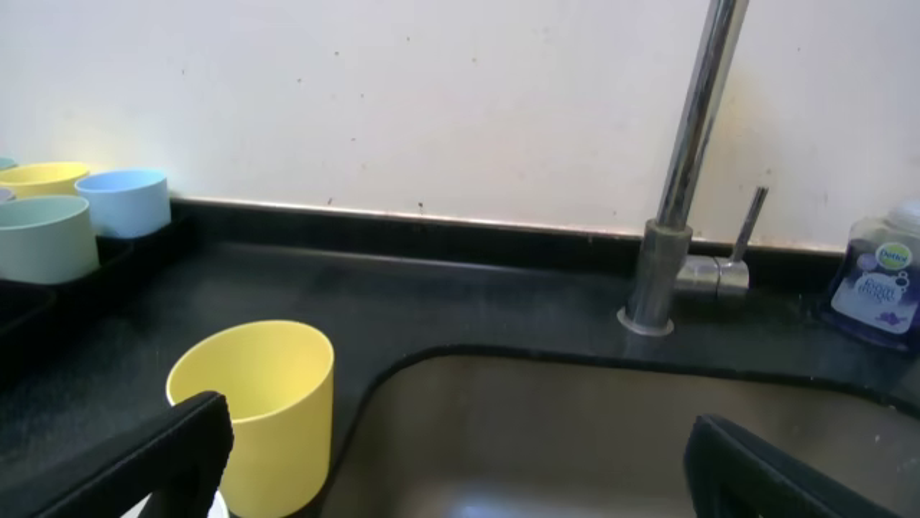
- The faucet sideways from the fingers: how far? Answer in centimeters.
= right 16.9
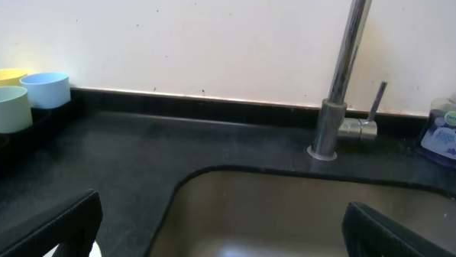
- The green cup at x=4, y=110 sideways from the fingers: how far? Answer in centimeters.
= left 32.7
